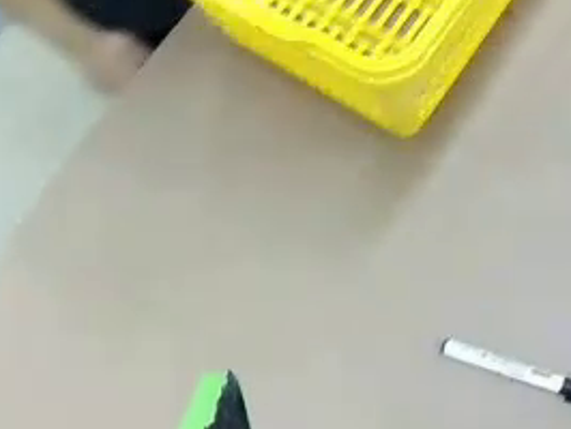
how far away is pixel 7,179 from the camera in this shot about 68.2 in
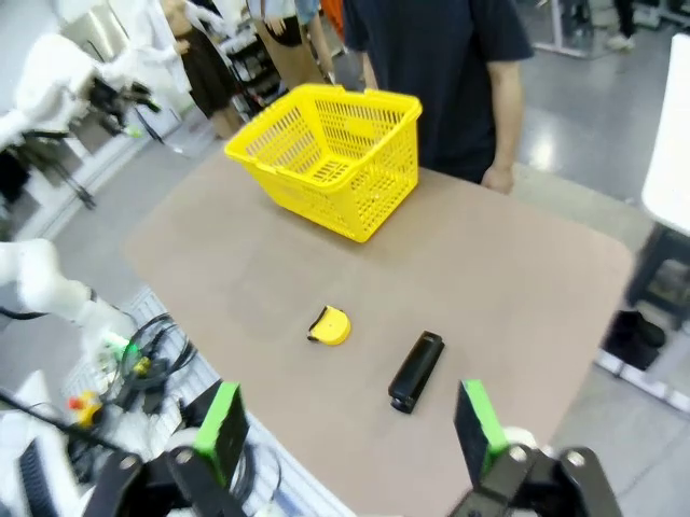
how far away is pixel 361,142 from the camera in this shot about 32.7 in
